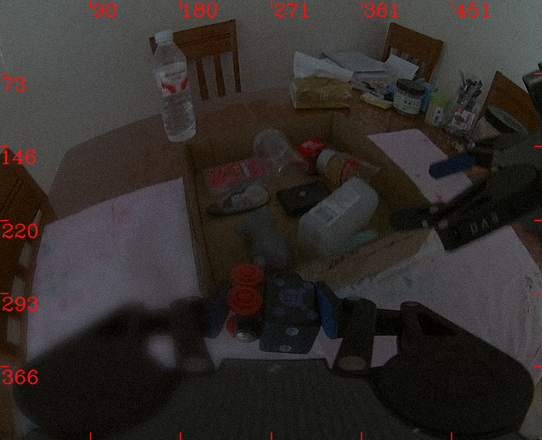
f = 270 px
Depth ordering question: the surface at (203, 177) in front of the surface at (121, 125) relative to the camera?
yes

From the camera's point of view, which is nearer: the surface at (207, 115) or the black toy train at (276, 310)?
black toy train at (276, 310)

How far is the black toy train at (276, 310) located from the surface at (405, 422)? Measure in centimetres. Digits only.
9.3

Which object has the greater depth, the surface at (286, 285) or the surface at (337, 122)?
surface at (337, 122)

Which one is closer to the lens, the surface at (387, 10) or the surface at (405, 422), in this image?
surface at (405, 422)

